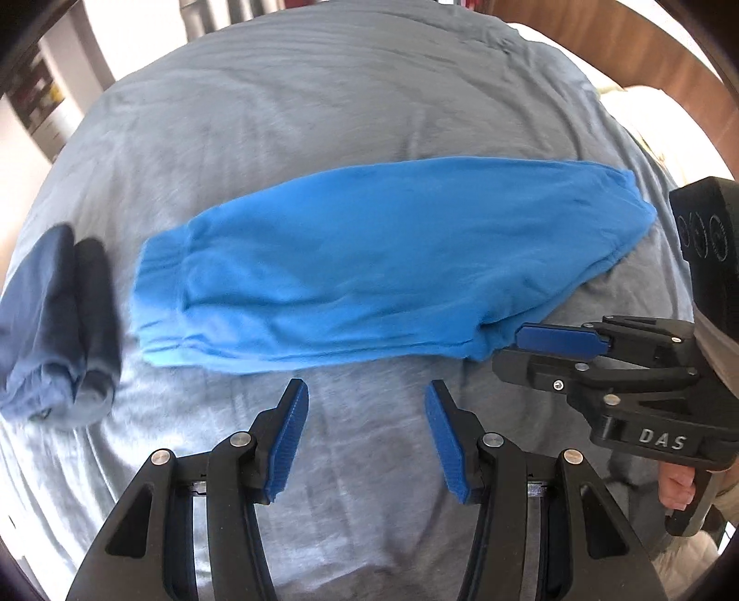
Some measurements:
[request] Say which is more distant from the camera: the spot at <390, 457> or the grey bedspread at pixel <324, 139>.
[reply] the grey bedspread at pixel <324, 139>
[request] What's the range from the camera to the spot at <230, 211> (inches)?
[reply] 8.2 inches
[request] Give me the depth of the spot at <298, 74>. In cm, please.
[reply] 33.7 centimetres
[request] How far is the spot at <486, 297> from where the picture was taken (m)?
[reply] 0.180 metres
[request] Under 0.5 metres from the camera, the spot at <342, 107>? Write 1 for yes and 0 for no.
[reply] 1
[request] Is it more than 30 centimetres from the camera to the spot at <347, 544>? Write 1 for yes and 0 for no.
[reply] 0
